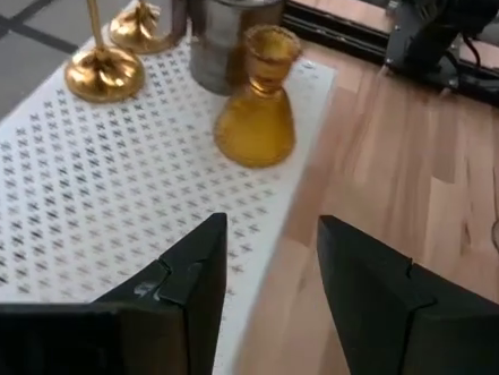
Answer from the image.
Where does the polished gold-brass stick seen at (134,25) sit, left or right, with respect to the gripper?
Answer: Left
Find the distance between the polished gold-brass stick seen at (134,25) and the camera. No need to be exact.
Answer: About 347 mm
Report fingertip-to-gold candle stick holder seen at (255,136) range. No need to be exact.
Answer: About 176 mm
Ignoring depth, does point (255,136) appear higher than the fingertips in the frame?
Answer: Yes
